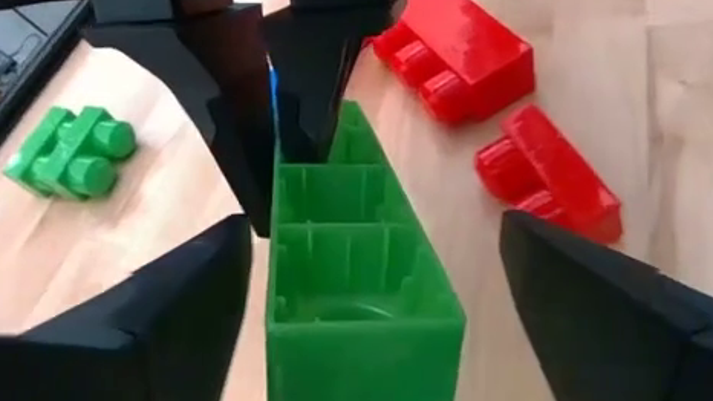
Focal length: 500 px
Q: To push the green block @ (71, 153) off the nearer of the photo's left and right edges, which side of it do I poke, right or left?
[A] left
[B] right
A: B
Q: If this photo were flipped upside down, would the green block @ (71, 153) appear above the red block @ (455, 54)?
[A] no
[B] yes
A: B
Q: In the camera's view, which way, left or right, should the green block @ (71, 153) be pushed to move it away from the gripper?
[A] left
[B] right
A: A
